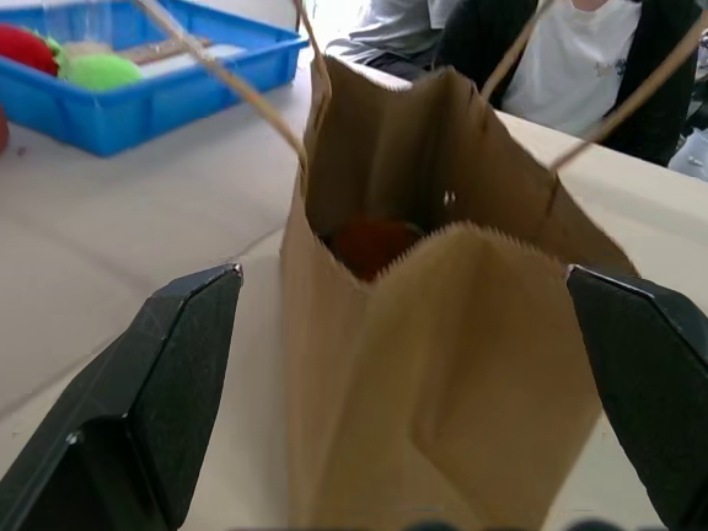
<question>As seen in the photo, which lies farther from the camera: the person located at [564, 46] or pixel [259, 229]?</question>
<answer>The person located at [564, 46].</answer>
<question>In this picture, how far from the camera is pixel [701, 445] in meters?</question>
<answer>0.064 meters.</answer>
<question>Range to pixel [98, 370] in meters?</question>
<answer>0.065 meters.</answer>
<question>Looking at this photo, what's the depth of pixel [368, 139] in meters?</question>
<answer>0.284 meters.</answer>
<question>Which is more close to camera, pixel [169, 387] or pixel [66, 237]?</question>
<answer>Pixel [169, 387].</answer>
